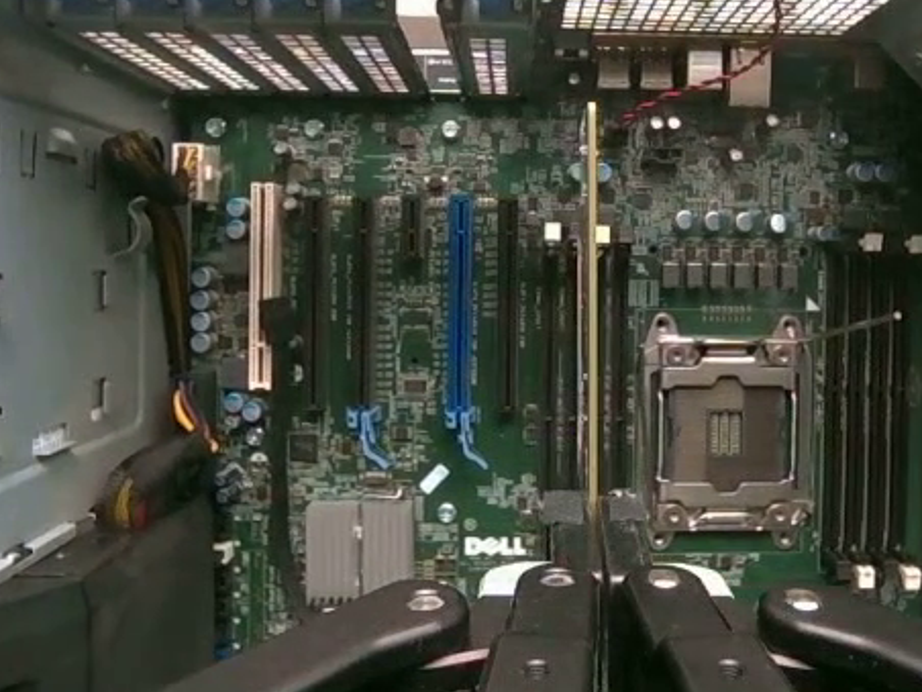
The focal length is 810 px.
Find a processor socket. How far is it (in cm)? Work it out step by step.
Location: (729, 421)
Endpoints: (728, 339), (728, 531)
Apparent size = 531 - 339 = 192 px
Actual size ≈ 8.3 cm
Distance from the camera = focal length · actual size / apparent size = 810 · 8.3 / 192 = 35.0 cm
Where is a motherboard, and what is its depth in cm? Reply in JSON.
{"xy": [394, 250], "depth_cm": 34.6}
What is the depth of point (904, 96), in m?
0.36
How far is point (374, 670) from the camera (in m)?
0.09
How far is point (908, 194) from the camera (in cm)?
35.5
